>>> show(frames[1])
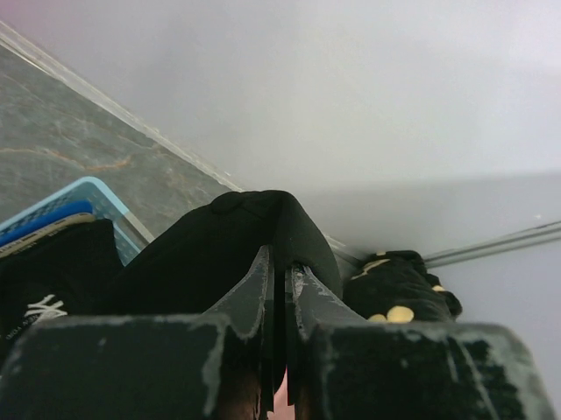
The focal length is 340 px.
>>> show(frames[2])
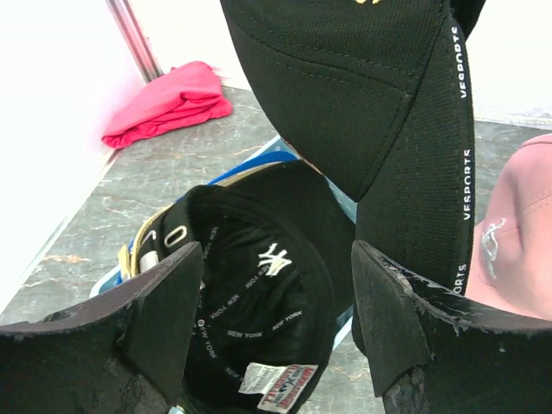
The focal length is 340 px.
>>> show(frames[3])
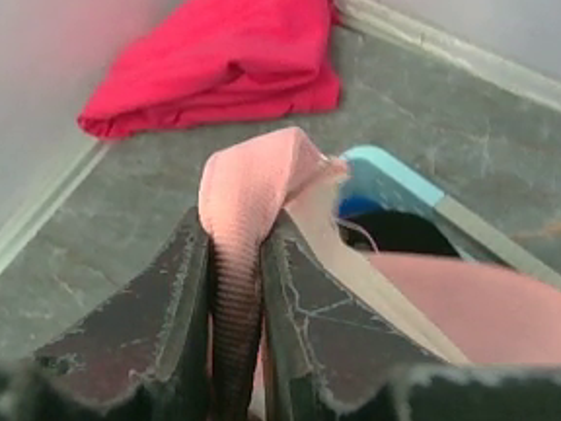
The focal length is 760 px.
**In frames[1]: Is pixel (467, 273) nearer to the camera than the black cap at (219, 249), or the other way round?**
The black cap at (219, 249)

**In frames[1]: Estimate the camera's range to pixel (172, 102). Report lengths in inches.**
21.5 in

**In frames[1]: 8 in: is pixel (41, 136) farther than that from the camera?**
Yes

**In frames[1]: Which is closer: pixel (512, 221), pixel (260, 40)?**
Pixel (260, 40)

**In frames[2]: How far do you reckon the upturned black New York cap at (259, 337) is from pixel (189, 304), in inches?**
9.3 in

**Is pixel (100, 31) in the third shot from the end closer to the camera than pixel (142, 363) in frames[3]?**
No

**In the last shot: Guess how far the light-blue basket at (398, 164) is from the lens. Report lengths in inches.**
17.4 in

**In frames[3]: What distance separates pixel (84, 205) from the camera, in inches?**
23.7 in

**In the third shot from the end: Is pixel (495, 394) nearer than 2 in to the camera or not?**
Yes

